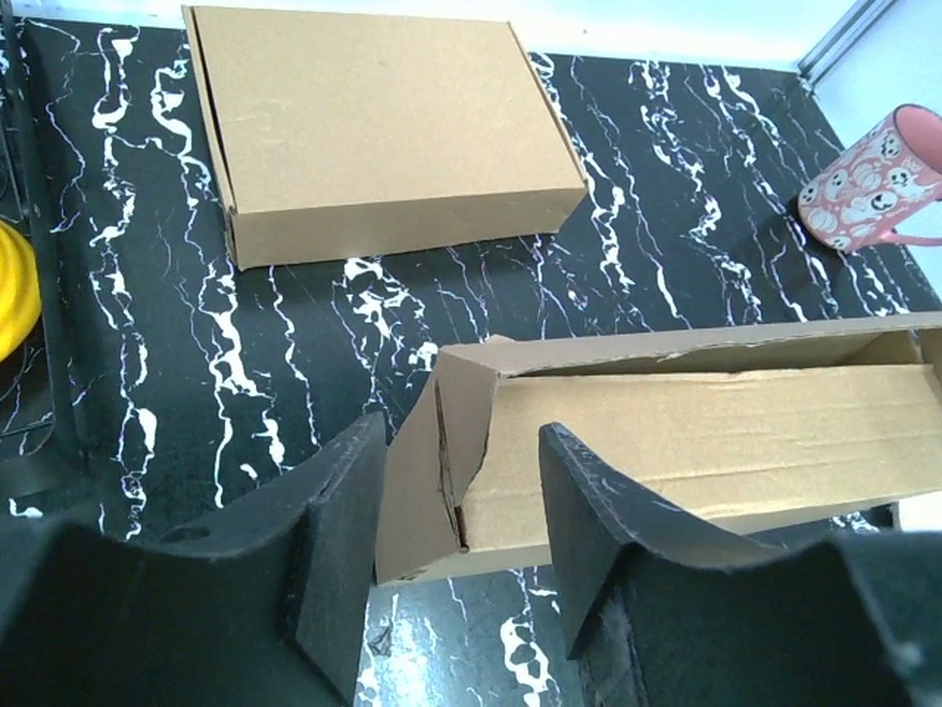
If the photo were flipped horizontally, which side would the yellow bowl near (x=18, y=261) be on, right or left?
Right.
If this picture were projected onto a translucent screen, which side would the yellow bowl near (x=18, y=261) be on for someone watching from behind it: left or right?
Right.
